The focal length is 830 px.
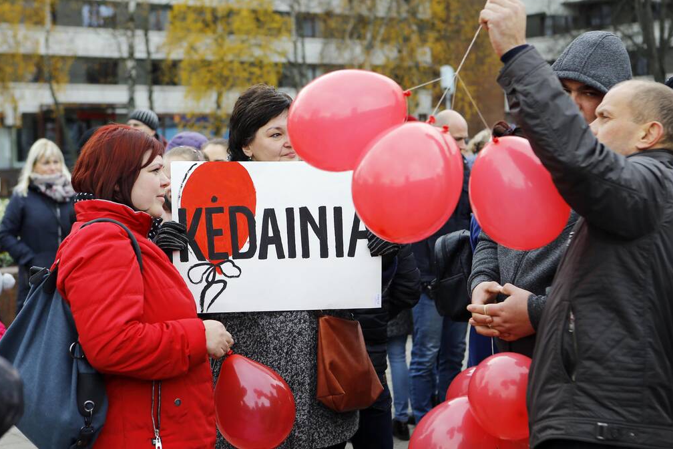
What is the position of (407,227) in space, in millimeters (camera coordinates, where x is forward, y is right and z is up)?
(2403, 205, -9)

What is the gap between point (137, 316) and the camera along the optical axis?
273cm

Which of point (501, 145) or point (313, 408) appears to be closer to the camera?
point (501, 145)

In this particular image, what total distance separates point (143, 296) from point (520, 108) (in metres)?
1.41

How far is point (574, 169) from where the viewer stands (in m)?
2.20

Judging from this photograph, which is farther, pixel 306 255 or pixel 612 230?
pixel 306 255

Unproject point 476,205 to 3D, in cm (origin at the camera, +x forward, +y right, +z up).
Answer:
(255, 43, 6)

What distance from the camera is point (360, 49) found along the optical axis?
3607 centimetres

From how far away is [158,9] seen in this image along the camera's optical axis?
43.7 meters

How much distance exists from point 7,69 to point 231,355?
113 feet

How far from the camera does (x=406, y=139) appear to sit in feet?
7.87

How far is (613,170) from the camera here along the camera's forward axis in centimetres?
223

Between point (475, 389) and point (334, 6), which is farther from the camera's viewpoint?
point (334, 6)

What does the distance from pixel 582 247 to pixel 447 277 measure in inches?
66.7

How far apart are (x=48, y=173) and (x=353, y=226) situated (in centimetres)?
466

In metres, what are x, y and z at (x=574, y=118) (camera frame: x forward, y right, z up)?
(2.23, 0.64, 0.28)

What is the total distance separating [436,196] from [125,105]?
42.9 m

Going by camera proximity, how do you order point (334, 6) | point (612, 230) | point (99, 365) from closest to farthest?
point (612, 230)
point (99, 365)
point (334, 6)

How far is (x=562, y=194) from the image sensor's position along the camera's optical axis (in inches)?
90.0

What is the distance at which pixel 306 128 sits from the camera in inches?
104

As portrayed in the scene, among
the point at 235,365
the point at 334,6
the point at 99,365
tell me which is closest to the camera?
the point at 99,365

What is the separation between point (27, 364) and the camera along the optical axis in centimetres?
277

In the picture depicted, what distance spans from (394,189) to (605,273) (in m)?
0.63
